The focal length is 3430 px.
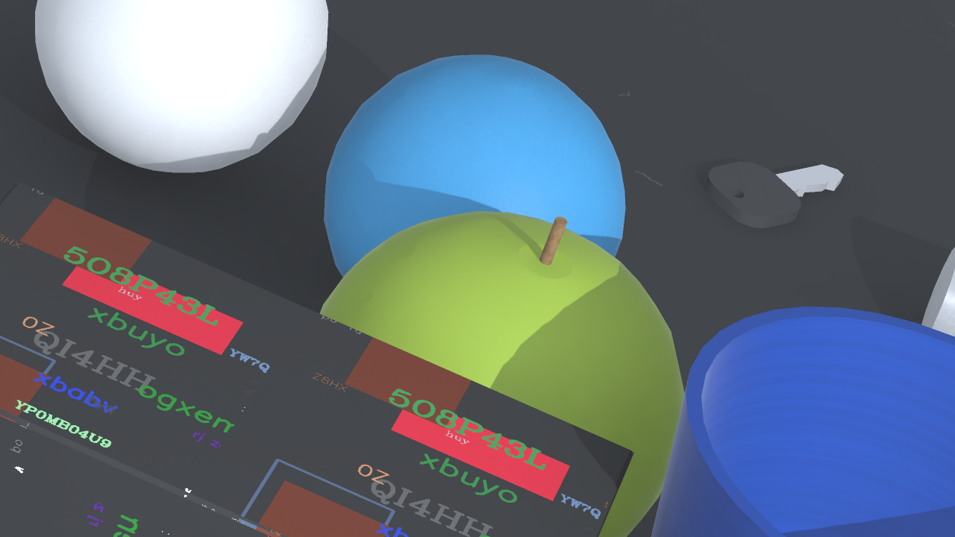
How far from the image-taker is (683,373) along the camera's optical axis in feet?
2.597

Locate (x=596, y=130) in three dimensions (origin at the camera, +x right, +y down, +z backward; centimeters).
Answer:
(2.6, -3.0, -74.7)

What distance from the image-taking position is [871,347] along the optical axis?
66.0 cm

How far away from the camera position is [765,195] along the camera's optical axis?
859 millimetres

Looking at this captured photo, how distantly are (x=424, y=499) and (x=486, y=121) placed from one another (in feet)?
0.477

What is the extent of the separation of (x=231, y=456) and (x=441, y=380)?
0.053 meters

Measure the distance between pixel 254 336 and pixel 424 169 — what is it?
0.110 metres

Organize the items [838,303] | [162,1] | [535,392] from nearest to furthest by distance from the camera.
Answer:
[535,392], [162,1], [838,303]

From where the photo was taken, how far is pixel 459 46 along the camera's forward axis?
880mm

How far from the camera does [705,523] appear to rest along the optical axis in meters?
0.606

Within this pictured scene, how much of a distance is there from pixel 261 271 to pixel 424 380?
14.7cm

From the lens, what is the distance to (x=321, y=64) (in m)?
0.779

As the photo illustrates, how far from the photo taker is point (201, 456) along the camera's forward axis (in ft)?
1.954

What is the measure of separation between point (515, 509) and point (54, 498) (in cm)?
8.2

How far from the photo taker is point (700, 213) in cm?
85.0

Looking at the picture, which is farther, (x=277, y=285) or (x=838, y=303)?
(x=838, y=303)

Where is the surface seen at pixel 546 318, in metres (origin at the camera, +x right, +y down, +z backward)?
(0.013, 0.010, -0.666)

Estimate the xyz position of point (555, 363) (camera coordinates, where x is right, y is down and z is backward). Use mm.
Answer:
(15, 18, -662)

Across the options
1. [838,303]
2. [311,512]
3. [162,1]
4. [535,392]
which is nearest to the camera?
[311,512]

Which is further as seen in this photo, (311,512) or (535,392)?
(535,392)

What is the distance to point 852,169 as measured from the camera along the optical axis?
2.919 ft

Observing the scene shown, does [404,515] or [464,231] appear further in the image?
[464,231]

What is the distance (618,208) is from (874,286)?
4.77 inches
